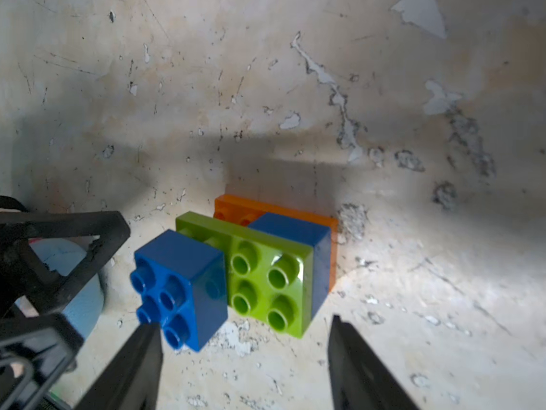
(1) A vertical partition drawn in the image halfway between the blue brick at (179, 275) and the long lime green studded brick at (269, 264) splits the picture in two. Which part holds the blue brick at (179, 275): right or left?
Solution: left
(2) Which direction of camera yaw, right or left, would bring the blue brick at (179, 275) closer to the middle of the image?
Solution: left
